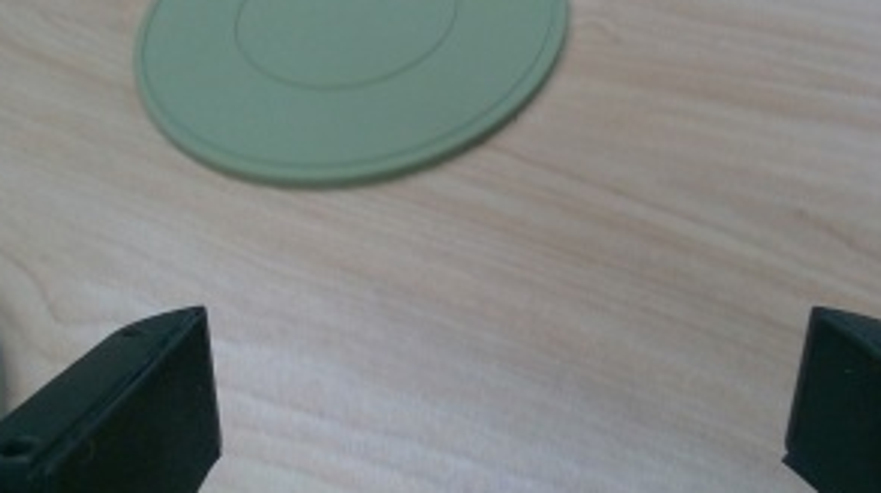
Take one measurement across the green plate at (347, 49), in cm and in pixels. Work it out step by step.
Physical size ≈ 15.6 cm
Edges: (136, 58), (554, 58)
Size in pixels = 554 - 136 = 418 px
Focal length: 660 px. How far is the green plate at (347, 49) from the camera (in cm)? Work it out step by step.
Depth = focal length · physical size / size in pixels = 660 · 15.6 / 418 = 24.6 cm
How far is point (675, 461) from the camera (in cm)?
15.8
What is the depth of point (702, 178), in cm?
19.8
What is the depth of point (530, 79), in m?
0.22
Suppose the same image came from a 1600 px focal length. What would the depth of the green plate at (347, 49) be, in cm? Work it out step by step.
Depth = focal length · physical size / size in pixels = 1600 · 15.6 / 418 = 59.7 cm
